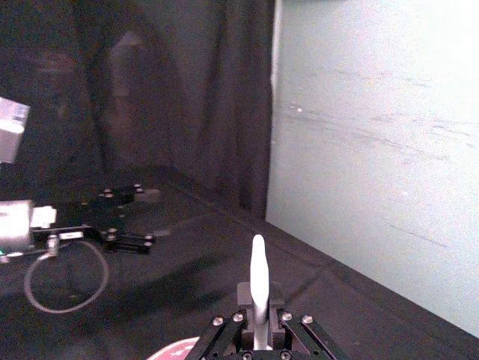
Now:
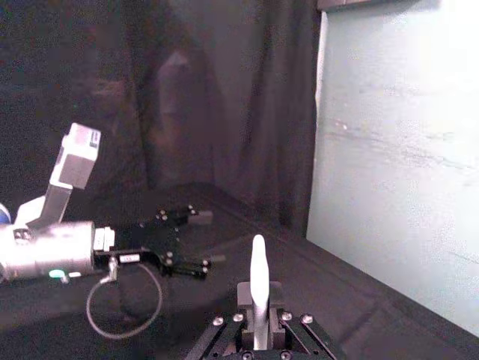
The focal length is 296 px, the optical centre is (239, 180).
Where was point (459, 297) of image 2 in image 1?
[400, 266]
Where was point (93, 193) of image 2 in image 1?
[43, 177]
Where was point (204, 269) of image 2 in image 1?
[147, 243]
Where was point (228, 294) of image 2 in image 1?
[181, 269]
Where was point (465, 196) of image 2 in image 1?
[404, 173]
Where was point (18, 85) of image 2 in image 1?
out of view
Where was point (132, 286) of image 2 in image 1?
[80, 265]
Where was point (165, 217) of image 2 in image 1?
[109, 195]
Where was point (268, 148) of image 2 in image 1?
[226, 131]
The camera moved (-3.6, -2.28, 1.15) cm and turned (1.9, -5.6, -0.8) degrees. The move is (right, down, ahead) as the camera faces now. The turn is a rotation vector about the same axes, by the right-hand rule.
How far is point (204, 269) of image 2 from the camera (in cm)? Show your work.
Same point in image 1: (147, 243)
Lens distortion: small
Without the rotation = (147, 243) rotated by (-1.9, 5.6, 0.8) degrees = (176, 251)
Disparity in x = 176 − 204 = -28 px
Pixels from centre = 176 − 239 = -63 px
Depth = (focal length × move right − pixels from centre × move ahead) ÷ disparity = (296 × (-3.6) − (-63) × 1.15) ÷ (-28) = (-1065.6 − (-72.45)) ÷ (-28) = -993.15 ÷ (-28) = 35.5 cm
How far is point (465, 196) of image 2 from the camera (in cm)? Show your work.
Same point in image 1: (404, 173)
Lens distortion: small
Without the rotation = (404, 173) rotated by (-1.9, 5.6, 0.8) degrees = (444, 185)
Disparity in x = 444 − 465 = -21 px
Pixels from centre = 444 − 239 = 205 px
Depth = (focal length × move right − pixels from centre × move ahead) ÷ disparity = (296 × (-3.6) − 205 × 1.15) ÷ (-21) = (-1065.6 − 235.75) ÷ (-21) = -1301.35 ÷ (-21) = 62.0 cm
